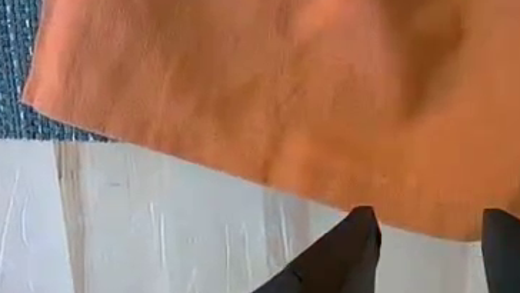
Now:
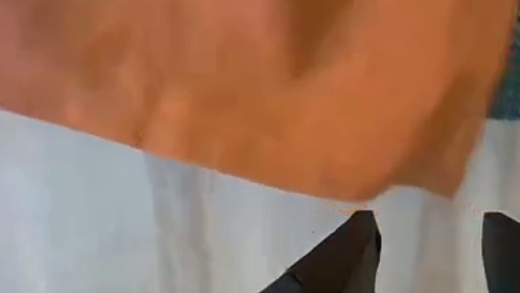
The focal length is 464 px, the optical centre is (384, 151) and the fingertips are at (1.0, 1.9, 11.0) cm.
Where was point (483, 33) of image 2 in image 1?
out of view
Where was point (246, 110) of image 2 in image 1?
[360, 151]
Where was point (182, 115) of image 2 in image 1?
[302, 155]
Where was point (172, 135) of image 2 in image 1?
[292, 173]
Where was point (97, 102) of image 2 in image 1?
[229, 144]
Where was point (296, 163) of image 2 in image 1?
[407, 201]
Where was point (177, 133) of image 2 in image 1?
[297, 171]
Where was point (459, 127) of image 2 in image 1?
out of view
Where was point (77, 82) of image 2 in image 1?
[214, 126]
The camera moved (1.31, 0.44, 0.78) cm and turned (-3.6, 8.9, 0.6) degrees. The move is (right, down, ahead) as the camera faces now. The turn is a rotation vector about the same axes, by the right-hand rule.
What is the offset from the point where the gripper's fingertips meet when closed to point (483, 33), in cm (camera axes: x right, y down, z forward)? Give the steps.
Match in image 1: out of view, so can't triangulate
Depth by eye ≈ 17.8 cm
Right of the camera = (x − centre x) × depth / focal length = (483 − 384) × 17.8 / 464 = 3.8 cm
Down from the camera = (y − centre y) × depth / focal length = (33 − 151) × 17.8 / 464 = -4.5 cm
From the fingertips = (right, down, depth) − fingertips = (3.8, -4.5, 17.8) − (1.0, 1.9, 11.0) = (2.8, -6.4, 6.8) cm
Between the fingers? no
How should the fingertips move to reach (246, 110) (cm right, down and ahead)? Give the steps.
Match in image 1: (360, 151)
Lens distortion: small
With the camera's turn undone = (360, 151) rotated by (3.6, -8.9, -0.6) degrees = (286, 122)
Disparity in x = 286 − 246 = 40 px
Pixels from centre = 286 − 384 = -98 px
Depth = (focal length × move right − pixels from centre × move ahead) / disparity = (464 × 1.31 − (-98) × 0.78) / 40 = (607.84 − (-76.44)) / 40 = 684.28 / 40 = 17.1 cm
Right of the camera = (x − centre x) × depth / focal length = (246 − 384) × 17.1 / 464 = -5.1 cm
Down from the camera = (y − centre y) × depth / focal length = (110 − 151) × 17.1 / 464 = -1.5 cm
From the fingertips = (right, down, depth) − fingertips = (-5.1, -1.5, 17.1) − (1.0, 1.9, 11.0) = (-6.1, -3.4, 6.1) cm
Between the fingers? no
